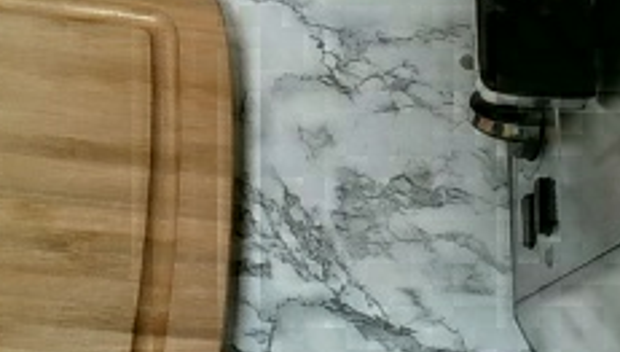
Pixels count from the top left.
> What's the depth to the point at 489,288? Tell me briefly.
Depth: 277 millimetres.
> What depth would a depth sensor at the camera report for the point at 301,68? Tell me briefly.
That's 301 millimetres.
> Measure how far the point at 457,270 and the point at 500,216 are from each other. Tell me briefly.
That's roughly 25 millimetres.
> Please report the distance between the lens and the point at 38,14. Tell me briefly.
It's 284 millimetres away.
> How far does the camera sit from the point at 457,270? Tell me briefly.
I'd estimate 279 millimetres.
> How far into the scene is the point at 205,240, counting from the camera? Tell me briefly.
Looks like 262 millimetres.
